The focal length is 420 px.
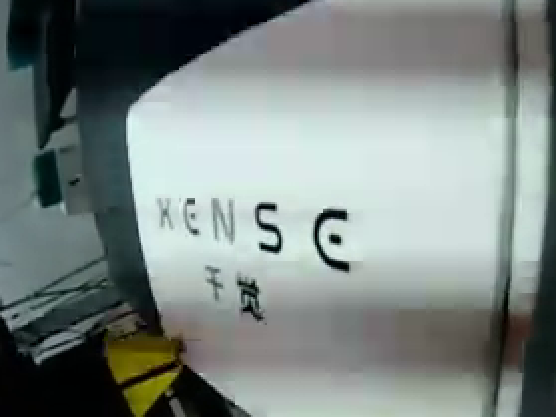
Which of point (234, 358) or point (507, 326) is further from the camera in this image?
point (234, 358)

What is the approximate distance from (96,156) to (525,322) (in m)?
0.571

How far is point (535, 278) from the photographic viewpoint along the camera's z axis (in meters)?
0.062

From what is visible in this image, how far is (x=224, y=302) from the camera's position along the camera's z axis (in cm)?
15.9

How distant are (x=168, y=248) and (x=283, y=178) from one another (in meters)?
0.101

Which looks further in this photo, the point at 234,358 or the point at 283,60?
the point at 234,358

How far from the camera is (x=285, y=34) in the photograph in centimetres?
10.4

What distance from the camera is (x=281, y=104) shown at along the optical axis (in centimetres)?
10.9

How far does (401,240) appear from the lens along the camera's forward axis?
8.4 cm

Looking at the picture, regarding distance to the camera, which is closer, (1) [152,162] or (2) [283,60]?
(2) [283,60]

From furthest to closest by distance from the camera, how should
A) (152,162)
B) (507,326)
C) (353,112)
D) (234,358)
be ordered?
(152,162) > (234,358) > (353,112) > (507,326)

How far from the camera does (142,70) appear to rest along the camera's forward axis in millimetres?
329

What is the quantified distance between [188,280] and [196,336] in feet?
0.099

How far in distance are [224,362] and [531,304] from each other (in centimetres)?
14.0

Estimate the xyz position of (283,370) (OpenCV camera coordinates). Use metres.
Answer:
(0.001, 0.054, 0.134)

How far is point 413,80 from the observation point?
0.248ft

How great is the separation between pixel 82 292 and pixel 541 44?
1.971 m

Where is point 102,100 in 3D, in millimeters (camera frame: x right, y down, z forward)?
(-215, -137, 464)

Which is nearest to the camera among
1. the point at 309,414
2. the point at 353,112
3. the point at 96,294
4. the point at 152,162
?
the point at 353,112

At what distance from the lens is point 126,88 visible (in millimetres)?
374

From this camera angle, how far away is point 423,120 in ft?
0.246

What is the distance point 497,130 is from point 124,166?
408mm

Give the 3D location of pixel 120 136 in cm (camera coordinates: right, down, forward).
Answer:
(-16.6, -8.1, 41.4)
